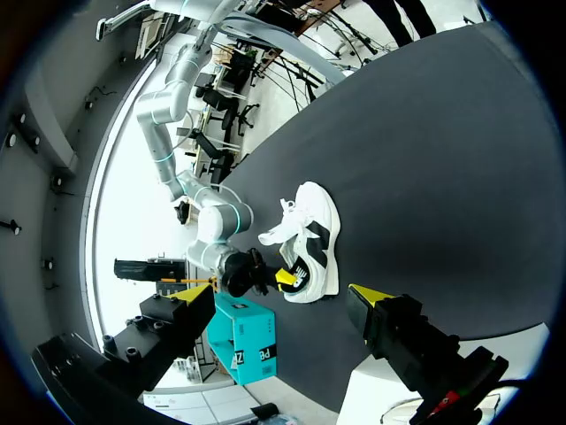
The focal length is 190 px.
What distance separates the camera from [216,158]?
94.02 inches

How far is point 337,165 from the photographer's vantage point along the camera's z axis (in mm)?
446

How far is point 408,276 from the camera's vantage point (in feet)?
0.90

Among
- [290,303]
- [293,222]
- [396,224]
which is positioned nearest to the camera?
[396,224]

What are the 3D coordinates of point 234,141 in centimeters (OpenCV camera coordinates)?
(-94.4, -154.1, 349.7)

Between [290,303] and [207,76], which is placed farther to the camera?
[207,76]

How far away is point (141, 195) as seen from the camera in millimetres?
2596

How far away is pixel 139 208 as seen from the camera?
255.5 centimetres

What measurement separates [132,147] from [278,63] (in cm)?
321.0

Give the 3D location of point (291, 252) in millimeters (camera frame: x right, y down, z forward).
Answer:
(23, 79, 411)

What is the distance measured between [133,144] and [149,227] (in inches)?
65.81

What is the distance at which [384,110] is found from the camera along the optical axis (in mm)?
333

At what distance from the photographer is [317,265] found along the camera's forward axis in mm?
376

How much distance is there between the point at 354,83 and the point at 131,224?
3.48m

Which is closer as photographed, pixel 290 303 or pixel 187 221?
pixel 290 303

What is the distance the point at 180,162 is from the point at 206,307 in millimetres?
3628

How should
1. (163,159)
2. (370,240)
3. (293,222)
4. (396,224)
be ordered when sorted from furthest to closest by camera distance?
(163,159), (293,222), (370,240), (396,224)

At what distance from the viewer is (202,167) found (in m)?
2.77

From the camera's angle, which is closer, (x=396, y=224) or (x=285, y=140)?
(x=396, y=224)

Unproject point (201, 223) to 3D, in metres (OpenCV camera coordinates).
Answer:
(-0.248, 0.020, 0.542)

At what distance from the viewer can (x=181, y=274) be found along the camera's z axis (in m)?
2.42

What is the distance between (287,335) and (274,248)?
300 mm

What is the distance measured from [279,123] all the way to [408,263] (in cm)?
232.9
